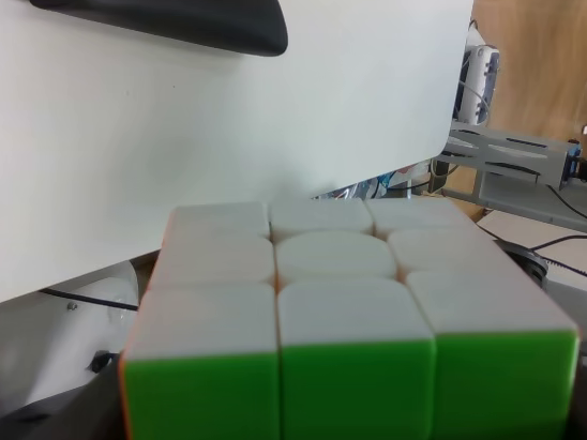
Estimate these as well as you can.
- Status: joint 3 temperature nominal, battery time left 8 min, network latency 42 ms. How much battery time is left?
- 8 min
- Between the spot at (11,13) and the spot at (271,118), which is at greater depth?
- The spot at (271,118).
- Q: distance between the spot at (431,86) and the spot at (306,269)?
- 0.705 metres.
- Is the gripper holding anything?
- Can't tell; no clear grip is visible.
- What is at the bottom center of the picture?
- It is a puzzle cube with a white top and a green side.
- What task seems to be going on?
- A puzzle cube seems to be being handled or moved above a white table.
